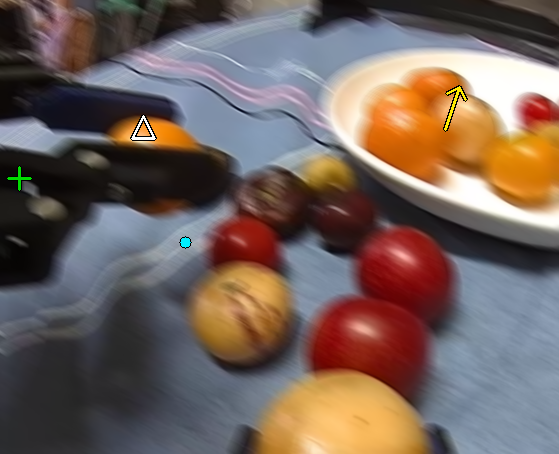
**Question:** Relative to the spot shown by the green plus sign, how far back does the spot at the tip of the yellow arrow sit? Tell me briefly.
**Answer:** Around 19.0 cm deeper.

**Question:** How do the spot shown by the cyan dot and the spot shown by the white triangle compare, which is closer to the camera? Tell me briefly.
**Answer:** It looks like the spot shown by the white triangle is nearer.

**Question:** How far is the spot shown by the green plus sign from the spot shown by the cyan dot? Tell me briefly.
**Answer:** Approximately 14.2 cm.

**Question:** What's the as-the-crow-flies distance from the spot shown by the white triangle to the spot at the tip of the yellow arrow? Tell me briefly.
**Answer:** Roughly 22.5 cm.

